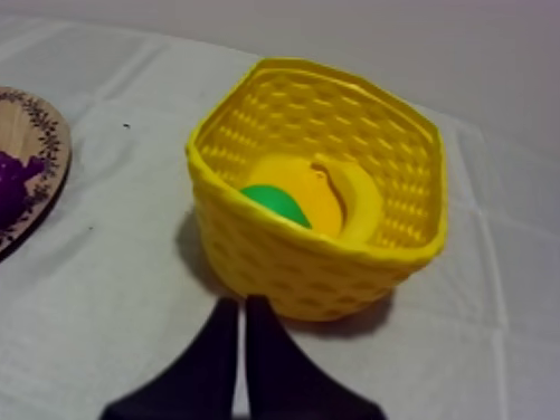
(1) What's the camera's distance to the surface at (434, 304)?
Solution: 354 mm
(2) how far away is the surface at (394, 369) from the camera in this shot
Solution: 300 mm
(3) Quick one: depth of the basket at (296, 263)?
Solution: 249 mm
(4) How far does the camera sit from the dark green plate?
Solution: not found
